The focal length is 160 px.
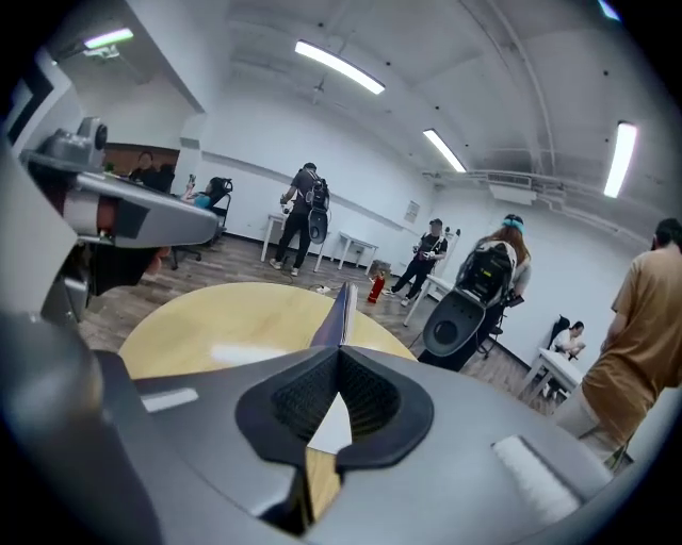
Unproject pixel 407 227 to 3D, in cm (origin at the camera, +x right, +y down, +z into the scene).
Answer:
(507.2, -294.7, 1136.1)

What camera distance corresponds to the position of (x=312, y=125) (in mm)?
6630

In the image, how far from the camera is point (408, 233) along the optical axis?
11.673 meters

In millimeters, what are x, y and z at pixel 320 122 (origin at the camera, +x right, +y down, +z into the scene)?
(-920, -7294, 6679)

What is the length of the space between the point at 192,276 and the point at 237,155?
240.03 inches

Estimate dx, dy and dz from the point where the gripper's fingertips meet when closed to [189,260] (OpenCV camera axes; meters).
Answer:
(-4.751, -0.276, 4.062)

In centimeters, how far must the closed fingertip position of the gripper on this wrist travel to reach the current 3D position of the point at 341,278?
772.3

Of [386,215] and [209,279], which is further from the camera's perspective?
[386,215]

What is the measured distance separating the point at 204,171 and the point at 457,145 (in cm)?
1263.7

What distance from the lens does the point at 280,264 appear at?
6209 mm

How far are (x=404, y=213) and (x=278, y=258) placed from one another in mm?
9031

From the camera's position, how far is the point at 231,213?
7.239 m

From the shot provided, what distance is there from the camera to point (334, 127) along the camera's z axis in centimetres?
698.3

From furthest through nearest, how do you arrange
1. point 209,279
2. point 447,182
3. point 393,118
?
1. point 447,182
2. point 393,118
3. point 209,279

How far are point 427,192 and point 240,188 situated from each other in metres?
12.227

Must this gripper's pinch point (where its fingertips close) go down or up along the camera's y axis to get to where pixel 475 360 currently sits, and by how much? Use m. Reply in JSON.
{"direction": "down", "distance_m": 3.260}

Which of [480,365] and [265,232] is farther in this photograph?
[265,232]

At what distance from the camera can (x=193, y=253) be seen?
4563 mm

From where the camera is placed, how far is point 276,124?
6.071 meters

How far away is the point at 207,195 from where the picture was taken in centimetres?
392.9

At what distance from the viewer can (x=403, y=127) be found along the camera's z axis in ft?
21.595

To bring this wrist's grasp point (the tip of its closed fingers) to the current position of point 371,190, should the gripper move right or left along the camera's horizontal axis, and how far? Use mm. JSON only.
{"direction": "right", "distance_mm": 1977}

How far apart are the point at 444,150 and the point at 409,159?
392.8 cm

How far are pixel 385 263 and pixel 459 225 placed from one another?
5.728 meters

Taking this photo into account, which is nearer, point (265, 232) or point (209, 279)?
point (209, 279)

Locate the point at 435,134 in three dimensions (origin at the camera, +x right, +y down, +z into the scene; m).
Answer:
(3.765, -5.171, 4.792)

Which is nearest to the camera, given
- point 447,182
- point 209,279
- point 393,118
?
point 209,279
